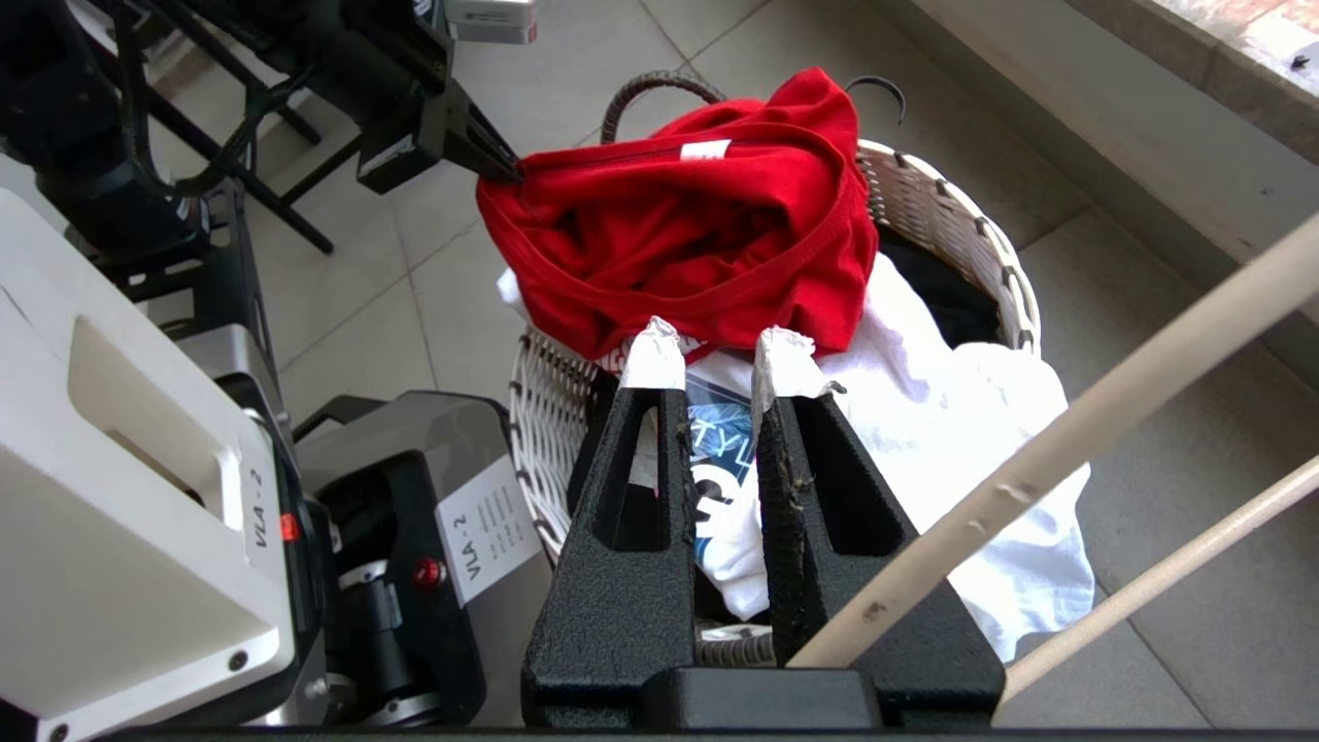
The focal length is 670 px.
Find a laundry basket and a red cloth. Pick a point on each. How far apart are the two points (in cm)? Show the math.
Laundry basket: pixel (922, 207), depth ≈ 44.5 cm
Red cloth: pixel (721, 245), depth ≈ 40.8 cm
Gap across the image ≈ 14.1 cm
Depth gap = 44.5 - 40.8 = 3.7 cm
Distance = √(gap across the image² + depth gap²) = √(14.1² + 3.7²) = 14.6 cm
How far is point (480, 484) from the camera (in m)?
0.62
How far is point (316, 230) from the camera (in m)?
1.43
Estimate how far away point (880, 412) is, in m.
0.37
